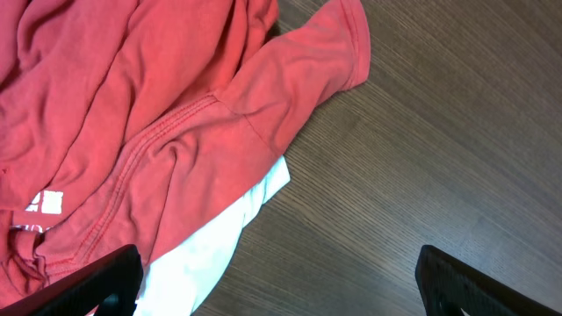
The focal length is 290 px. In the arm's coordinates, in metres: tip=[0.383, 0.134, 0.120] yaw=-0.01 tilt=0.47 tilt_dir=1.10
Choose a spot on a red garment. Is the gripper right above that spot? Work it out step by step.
Red garment: pixel (114, 64)
Going straight down, the gripper lands at: (244, 197)
Error right in the picture: about -0.081 m
Error up in the picture: about 0.086 m
Picture right, in the arm's axes = (cos(yaw), sin(yaw)) = (cos(-0.01), sin(-0.01)) = (1.000, -0.010)
Picture up, in the arm's axes = (-sin(yaw), cos(yaw)) = (0.010, 1.000)
Move = error right * picture right + error up * picture up = -0.081 * (1.000, -0.010) + 0.086 * (0.010, 1.000) = (-0.080, 0.087) m
Target = tip + move = (0.383, 0.134) + (-0.080, 0.087) = (0.303, 0.221) m
Length of the move = sqrt((-0.080)^2 + 0.087^2) = 0.118 m
Lined up (within 0.02 m)? 0.118 >= 0.02, so no
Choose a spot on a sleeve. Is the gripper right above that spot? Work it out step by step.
Sleeve: pixel (309, 65)
Going straight down, the gripper lands at: (244, 197)
Error right in the picture: about 0.044 m
Error up in the picture: about 0.096 m
Picture right, in the arm's axes = (cos(yaw), sin(yaw)) = (cos(-0.01), sin(-0.01)) = (1.000, -0.010)
Picture up, in the arm's axes = (-sin(yaw), cos(yaw)) = (0.010, 1.000)
Move = error right * picture right + error up * picture up = 0.044 * (1.000, -0.010) + 0.096 * (0.010, 1.000) = (0.045, 0.096) m
Target = tip + move = (0.383, 0.134) + (0.045, 0.096) = (0.428, 0.230) m
Length of the move = sqrt(0.045^2 + 0.096^2) = 0.106 m
Lined up (within 0.02 m)? 0.106 >= 0.02, so no
